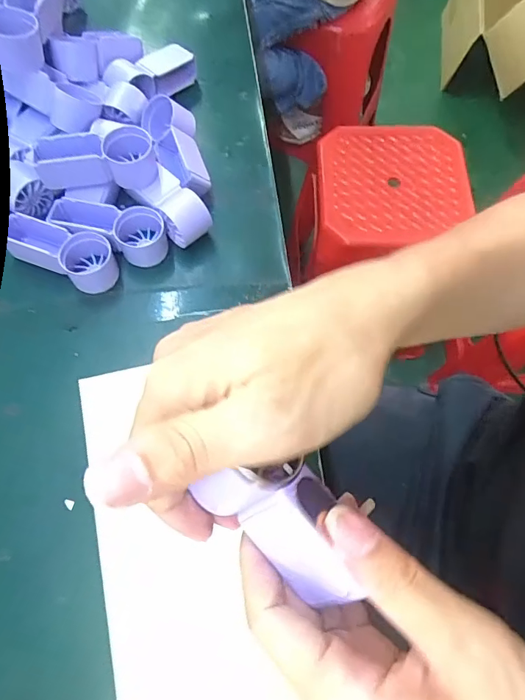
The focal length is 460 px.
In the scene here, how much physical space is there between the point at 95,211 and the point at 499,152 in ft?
5.768

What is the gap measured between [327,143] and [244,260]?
58.8 centimetres

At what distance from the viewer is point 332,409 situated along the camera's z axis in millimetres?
163

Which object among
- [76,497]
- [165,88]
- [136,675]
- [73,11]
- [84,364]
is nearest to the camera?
[136,675]

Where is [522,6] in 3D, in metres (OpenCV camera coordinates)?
(0.725, -0.956, 1.293)

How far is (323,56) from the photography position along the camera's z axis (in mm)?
1069

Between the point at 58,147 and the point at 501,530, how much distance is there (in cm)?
45.2

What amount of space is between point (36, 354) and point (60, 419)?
5.8 cm

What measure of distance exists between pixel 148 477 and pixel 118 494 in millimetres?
10

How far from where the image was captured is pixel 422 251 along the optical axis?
22.1 centimetres

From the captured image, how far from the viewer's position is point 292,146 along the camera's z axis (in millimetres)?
1322

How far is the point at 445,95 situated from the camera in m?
1.624

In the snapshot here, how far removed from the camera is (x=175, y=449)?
150 mm

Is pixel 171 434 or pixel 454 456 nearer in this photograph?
pixel 171 434

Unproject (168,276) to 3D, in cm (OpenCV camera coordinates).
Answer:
(-8.0, -6.2, 39.3)

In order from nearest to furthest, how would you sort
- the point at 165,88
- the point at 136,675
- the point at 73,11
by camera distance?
1. the point at 136,675
2. the point at 165,88
3. the point at 73,11

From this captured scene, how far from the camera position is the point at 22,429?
34.2 cm

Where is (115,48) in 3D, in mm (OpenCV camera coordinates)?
(-140, -287, 441)

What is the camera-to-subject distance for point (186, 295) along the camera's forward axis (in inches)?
15.15

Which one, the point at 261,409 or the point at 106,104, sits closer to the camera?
the point at 261,409

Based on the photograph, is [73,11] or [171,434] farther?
[73,11]

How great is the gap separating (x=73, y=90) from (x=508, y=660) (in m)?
0.497

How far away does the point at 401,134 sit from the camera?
2.897 ft
